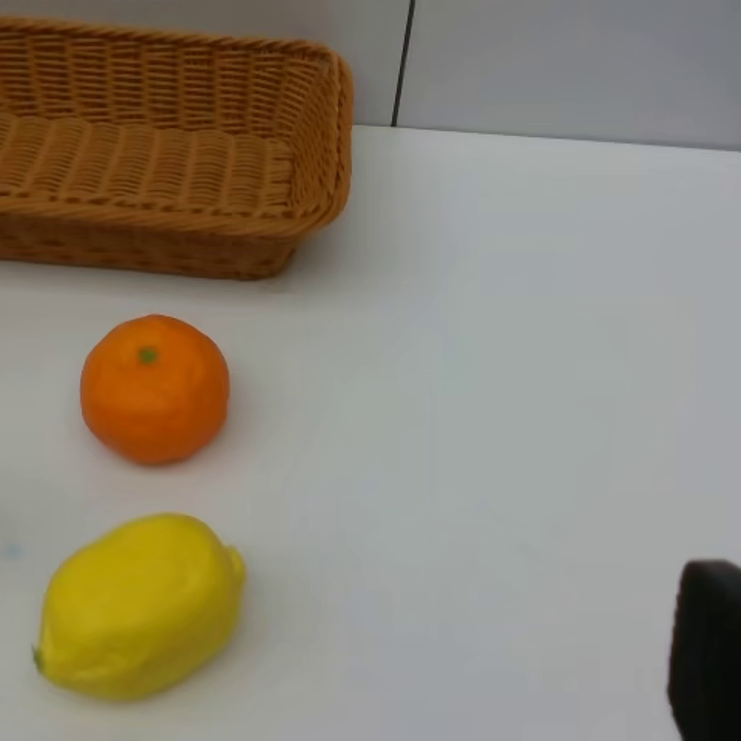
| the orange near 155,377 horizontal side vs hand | left |
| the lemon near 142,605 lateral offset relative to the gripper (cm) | left 5.6 |
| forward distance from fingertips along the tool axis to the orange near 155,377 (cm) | 30.6 |
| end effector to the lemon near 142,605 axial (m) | 0.196 |
